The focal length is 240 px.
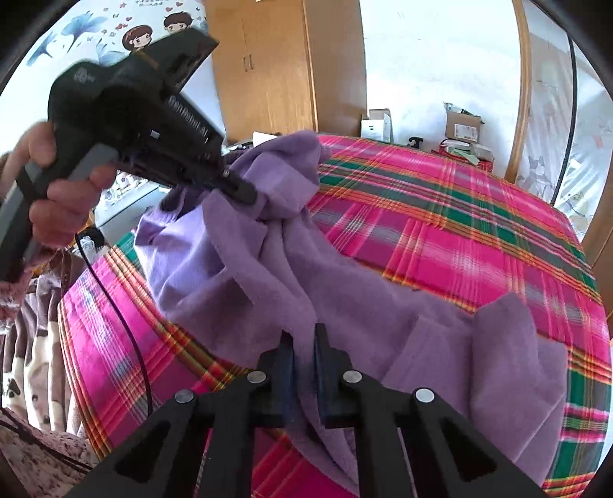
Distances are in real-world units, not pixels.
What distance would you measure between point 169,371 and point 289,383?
14.3cm

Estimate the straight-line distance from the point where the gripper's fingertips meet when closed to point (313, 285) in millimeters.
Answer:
61

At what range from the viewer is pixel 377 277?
18.7 cm

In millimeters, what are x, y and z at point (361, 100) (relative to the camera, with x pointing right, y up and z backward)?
(361, 1055, -1171)

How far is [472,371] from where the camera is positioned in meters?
0.12

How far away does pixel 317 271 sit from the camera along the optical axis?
0.19 meters

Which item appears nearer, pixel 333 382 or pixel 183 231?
pixel 333 382

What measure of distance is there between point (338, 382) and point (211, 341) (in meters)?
0.12

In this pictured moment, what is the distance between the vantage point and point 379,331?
0.16 meters

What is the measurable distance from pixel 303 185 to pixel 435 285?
0.17 meters

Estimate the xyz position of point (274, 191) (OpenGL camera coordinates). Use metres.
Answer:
(-0.028, 0.073, -0.216)

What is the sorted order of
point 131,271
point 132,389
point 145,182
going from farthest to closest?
point 145,182 → point 131,271 → point 132,389

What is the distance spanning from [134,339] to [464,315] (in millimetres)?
303

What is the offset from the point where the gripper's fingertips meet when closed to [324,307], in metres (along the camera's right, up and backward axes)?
(0.014, 0.007, -0.046)

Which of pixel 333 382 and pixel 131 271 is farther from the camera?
pixel 131 271

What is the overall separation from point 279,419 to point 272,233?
6.74 inches

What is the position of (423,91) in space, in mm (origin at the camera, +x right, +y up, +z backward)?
(687, 1024, -939)

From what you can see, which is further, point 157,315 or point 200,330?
point 157,315

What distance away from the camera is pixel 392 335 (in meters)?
0.15

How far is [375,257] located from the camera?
23.0 cm

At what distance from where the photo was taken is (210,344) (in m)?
0.17

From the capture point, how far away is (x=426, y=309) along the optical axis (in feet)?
0.53

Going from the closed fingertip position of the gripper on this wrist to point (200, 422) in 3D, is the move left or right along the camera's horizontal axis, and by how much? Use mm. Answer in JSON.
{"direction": "left", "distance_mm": 35}

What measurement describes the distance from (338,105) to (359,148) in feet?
2.72

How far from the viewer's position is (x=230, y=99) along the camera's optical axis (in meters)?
1.19

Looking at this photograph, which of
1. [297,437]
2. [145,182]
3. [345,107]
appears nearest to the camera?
[297,437]

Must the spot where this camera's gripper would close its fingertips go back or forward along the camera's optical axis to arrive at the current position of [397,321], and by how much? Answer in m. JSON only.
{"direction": "forward", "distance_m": 0.030}
